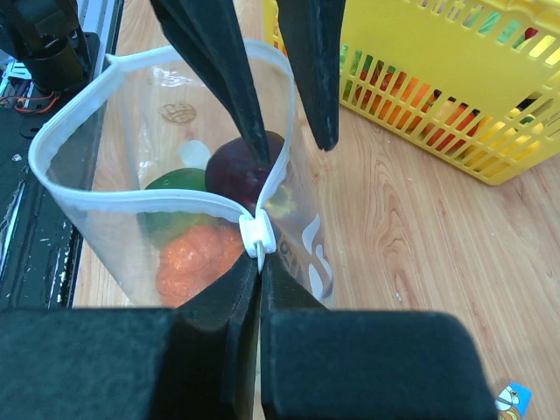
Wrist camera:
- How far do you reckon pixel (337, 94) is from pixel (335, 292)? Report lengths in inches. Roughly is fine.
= 12
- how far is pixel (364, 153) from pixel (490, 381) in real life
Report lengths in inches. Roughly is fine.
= 12
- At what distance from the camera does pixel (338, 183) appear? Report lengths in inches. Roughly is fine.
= 18
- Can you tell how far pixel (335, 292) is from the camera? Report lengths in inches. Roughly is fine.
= 15
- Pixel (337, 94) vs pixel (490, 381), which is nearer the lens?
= pixel (337, 94)
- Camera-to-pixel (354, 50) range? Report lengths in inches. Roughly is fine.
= 16
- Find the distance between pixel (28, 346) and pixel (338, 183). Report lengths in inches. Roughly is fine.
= 17
